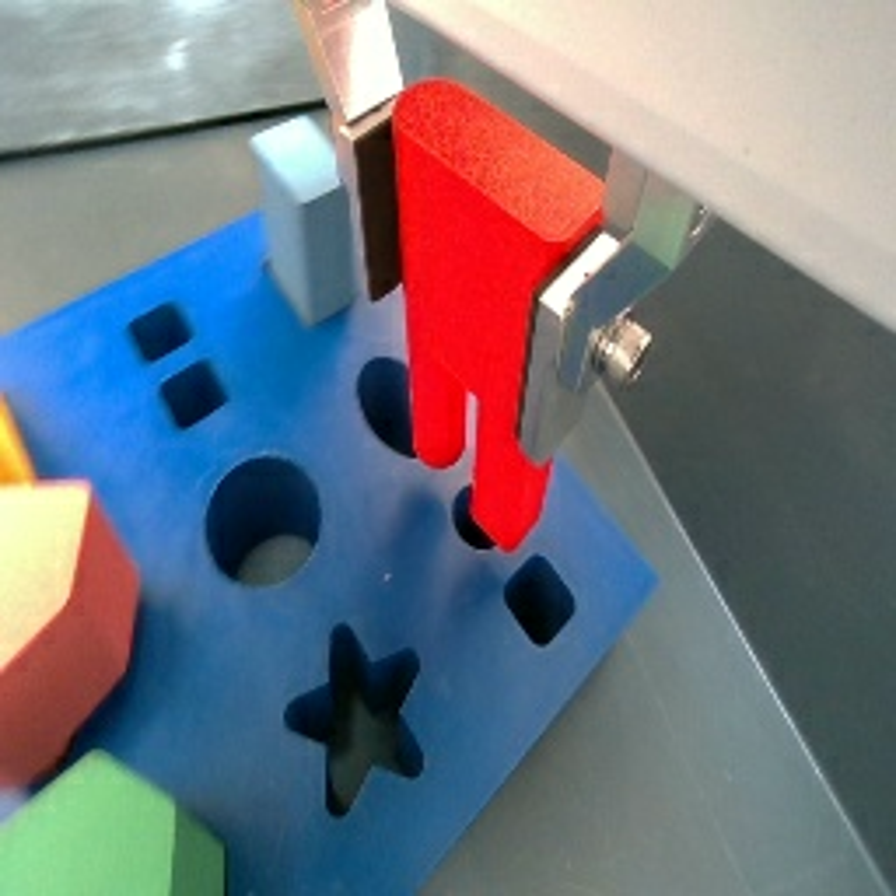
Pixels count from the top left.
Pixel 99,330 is 1.9 inches above the table.
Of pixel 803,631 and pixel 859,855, pixel 803,631 is higher.
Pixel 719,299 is 2.7 inches above the table.
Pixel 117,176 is 0.0 inches above the table.
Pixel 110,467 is 1.9 inches above the table.
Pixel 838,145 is 8.1 inches above the table.
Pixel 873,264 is 7.9 inches above the table.
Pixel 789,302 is 3.4 inches above the table.
